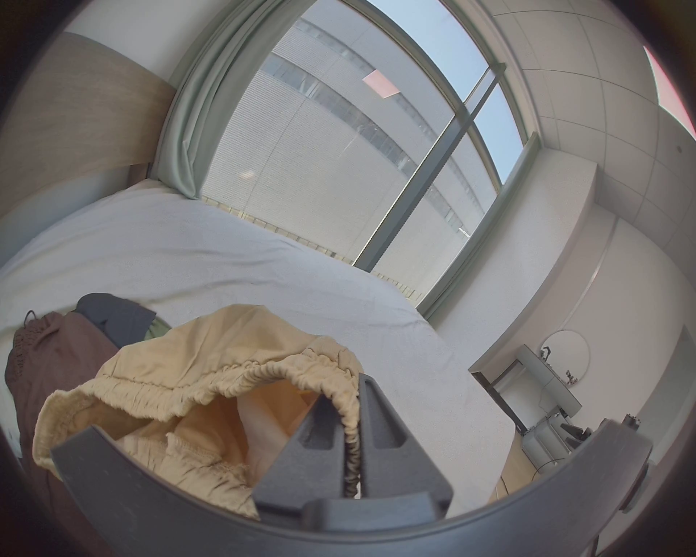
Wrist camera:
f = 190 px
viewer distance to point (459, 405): 60 centimetres
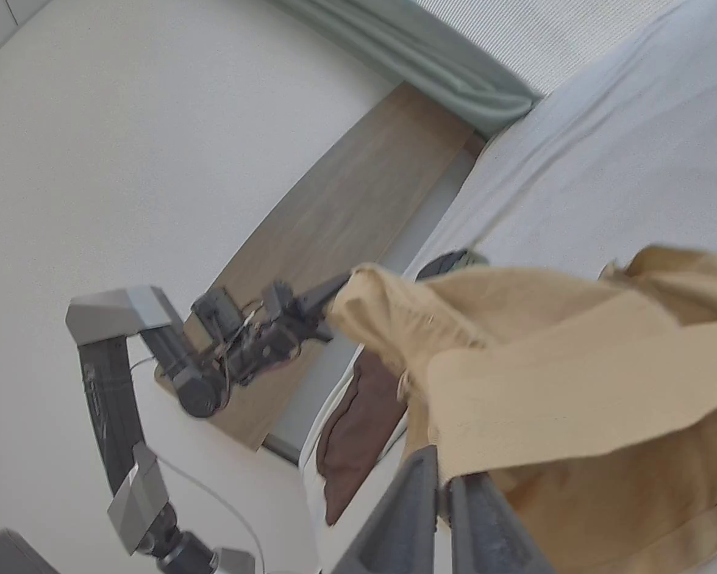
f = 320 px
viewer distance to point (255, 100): 114 centimetres
